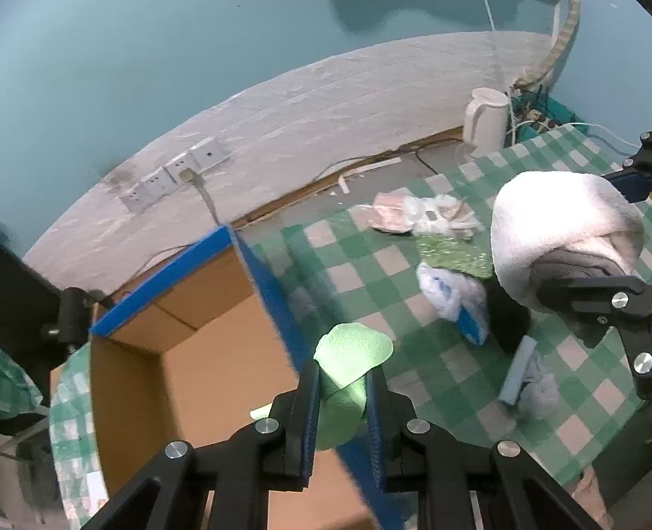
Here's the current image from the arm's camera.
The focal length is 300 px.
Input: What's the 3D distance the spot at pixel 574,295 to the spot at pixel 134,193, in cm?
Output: I'd say 95.1 centimeters.
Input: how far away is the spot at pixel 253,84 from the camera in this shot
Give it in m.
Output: That's 0.648 meters.
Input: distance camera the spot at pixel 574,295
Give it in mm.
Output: Roughly 97 millimeters from the viewpoint.
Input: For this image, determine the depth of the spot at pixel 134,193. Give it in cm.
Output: Approximately 73.2 centimeters.
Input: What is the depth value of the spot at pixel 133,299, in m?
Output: That's 0.277 meters.
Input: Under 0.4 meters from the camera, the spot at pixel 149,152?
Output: No.
